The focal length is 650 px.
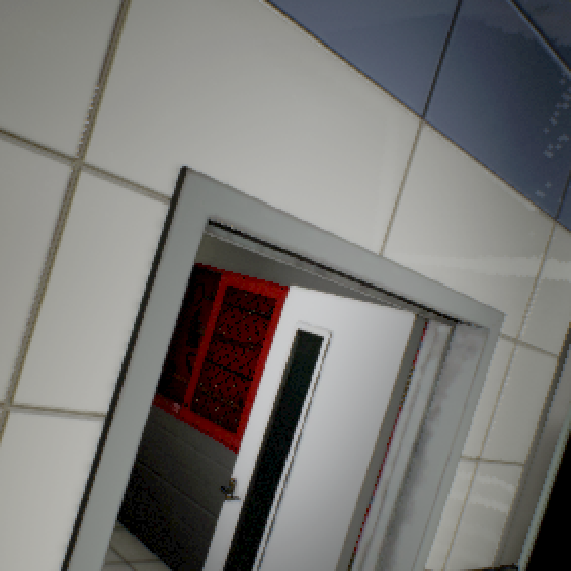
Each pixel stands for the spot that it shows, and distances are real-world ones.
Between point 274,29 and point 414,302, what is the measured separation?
40.4 inches

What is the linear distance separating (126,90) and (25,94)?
212mm

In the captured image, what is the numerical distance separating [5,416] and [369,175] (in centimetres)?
116

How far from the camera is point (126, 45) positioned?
4.21ft

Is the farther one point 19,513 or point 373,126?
point 373,126

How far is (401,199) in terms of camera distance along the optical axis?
1.99m

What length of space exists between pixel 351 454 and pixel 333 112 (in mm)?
1478

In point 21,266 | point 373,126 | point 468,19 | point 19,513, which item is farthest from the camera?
point 468,19

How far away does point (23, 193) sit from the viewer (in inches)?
46.7

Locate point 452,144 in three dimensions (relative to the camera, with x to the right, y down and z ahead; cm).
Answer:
(51, -44, 212)

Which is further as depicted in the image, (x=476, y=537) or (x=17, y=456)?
(x=476, y=537)

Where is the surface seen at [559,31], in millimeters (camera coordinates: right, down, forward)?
(954, -890, 2438)

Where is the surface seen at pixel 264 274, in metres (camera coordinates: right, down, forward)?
(-0.16, -0.07, 4.47)

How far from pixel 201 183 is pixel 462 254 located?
3.82 feet

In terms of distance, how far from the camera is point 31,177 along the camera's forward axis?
1.19 m

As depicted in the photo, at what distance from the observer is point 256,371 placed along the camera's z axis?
3879 mm

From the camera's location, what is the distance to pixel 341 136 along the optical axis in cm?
176

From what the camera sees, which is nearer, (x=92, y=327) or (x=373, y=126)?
(x=92, y=327)

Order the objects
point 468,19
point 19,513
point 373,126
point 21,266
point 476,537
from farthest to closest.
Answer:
point 476,537 > point 468,19 > point 373,126 > point 19,513 > point 21,266

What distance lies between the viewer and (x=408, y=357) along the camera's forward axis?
102 inches

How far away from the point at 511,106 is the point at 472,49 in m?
0.31

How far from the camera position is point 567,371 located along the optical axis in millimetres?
3016

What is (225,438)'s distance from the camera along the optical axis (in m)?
3.91
